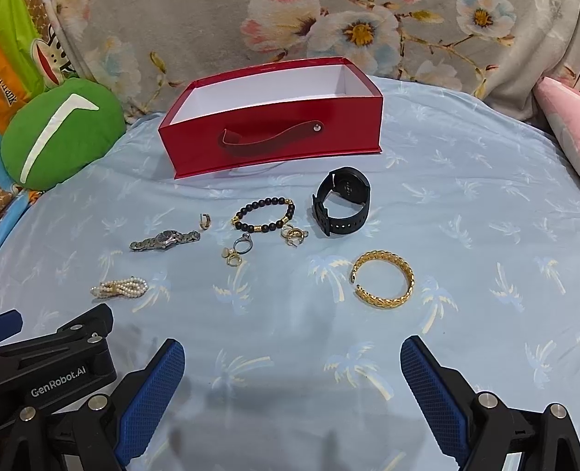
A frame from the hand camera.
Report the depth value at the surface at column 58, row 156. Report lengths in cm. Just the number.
51.3
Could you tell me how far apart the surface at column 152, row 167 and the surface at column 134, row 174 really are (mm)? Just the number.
36
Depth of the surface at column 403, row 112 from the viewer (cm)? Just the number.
51.9
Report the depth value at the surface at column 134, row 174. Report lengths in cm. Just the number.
46.3
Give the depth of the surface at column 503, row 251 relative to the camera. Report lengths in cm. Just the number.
25.6
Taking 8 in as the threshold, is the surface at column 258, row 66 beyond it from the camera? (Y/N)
Y
